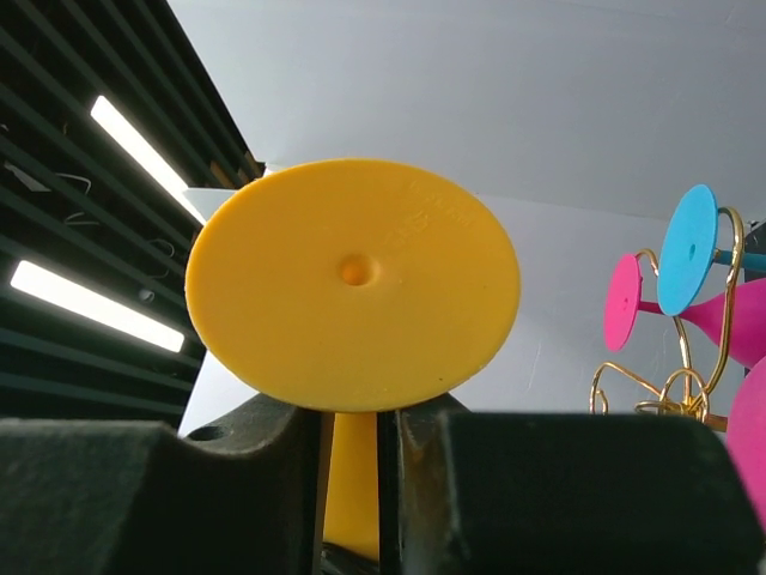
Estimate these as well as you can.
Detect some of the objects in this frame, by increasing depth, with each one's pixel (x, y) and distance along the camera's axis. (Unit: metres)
- blue plastic wine glass: [688, 252]; 0.264 m
- pink plastic wine glass: [622, 300]; 0.354 m
- ceiling light: [30, 278]; 1.755 m
- ceiling light: [103, 112]; 1.977 m

